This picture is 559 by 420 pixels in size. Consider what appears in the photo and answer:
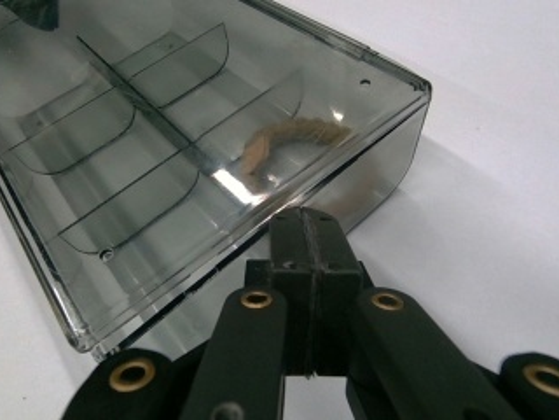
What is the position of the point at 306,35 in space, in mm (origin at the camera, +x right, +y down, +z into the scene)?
(11, -69, 151)

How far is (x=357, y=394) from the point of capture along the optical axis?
72 mm

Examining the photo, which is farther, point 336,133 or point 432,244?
point 336,133

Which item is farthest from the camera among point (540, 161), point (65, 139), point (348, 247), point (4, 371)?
point (65, 139)

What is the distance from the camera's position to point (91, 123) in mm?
179

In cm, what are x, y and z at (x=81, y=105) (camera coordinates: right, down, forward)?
(-11.4, -6.0, 21.1)

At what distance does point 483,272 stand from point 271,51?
128mm

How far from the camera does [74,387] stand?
5.09 inches

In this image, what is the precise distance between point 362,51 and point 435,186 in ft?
0.202

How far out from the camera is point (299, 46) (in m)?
0.158

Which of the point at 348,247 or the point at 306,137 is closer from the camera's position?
the point at 348,247

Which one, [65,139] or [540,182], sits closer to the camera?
[540,182]

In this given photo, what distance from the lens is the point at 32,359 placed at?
136 mm

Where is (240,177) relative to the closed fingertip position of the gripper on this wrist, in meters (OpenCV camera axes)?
(-0.021, -0.023, 0.058)

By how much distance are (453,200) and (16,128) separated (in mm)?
228

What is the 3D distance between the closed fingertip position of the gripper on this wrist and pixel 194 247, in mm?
56

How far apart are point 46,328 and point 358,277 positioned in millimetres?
128

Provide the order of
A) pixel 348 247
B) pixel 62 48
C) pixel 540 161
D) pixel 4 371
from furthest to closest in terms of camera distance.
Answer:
pixel 62 48 > pixel 540 161 > pixel 4 371 > pixel 348 247

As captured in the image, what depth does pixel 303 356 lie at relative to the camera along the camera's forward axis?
3.16 inches

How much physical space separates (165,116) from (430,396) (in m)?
0.183

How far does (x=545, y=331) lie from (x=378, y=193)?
0.226 feet

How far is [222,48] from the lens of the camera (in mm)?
205

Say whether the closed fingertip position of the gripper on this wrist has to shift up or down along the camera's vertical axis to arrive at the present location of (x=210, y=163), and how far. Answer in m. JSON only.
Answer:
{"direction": "up", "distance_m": 0.030}

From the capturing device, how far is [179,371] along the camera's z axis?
5.9cm

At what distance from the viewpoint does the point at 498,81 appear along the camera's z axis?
188 millimetres

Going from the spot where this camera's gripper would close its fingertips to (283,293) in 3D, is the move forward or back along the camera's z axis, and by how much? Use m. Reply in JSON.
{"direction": "back", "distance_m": 0.033}

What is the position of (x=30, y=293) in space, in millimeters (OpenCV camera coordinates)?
(-103, 34, 151)
